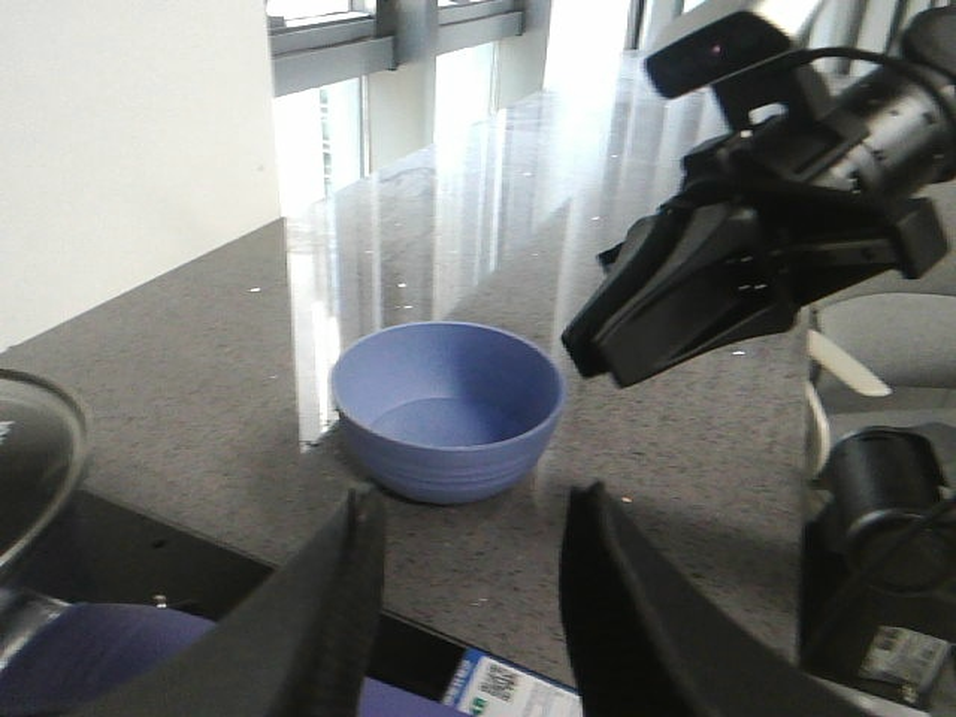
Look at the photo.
**Give me the side offset to the light blue bowl at (450, 404), measured from the fingertips. [cm]**
1.5 to the left

**how far do I still have to push forward to be even with the lid at (45, 448)
[cm]**
12.6

**gripper has to go left to reach the lid at (45, 448)?**
Yes

